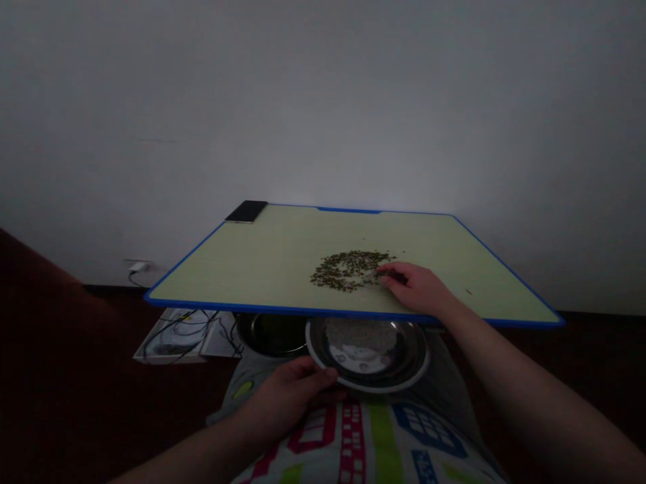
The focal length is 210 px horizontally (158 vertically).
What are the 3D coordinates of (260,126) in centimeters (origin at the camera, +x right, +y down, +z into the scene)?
(-18.6, -45.8, 65.5)

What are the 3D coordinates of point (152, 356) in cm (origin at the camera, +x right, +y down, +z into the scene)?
(-60.4, 54.3, 77.6)

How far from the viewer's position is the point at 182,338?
2.817 feet

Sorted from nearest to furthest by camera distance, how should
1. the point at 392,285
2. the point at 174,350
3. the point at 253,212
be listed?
the point at 392,285
the point at 253,212
the point at 174,350

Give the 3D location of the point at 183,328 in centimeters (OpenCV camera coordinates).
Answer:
(-56.4, 46.9, 88.1)

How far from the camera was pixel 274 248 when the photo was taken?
459 mm

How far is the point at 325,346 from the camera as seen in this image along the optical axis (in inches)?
12.40

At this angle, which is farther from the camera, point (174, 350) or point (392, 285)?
point (174, 350)

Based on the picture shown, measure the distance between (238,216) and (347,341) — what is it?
45.5 cm

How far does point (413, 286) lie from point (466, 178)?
19.77 inches

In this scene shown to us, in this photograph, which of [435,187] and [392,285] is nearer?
[392,285]

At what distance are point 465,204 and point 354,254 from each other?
1.376 ft

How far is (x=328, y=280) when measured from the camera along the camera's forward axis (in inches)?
14.60

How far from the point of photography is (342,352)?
12.77 inches

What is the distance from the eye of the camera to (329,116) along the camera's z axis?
1.986 feet

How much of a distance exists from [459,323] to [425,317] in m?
0.046

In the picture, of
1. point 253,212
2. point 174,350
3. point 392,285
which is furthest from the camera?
point 174,350

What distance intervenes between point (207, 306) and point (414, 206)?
1.963 feet

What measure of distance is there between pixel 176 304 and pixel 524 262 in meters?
0.807

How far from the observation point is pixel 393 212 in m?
0.637

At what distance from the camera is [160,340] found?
33.18 inches

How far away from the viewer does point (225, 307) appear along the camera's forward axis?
12.31 inches
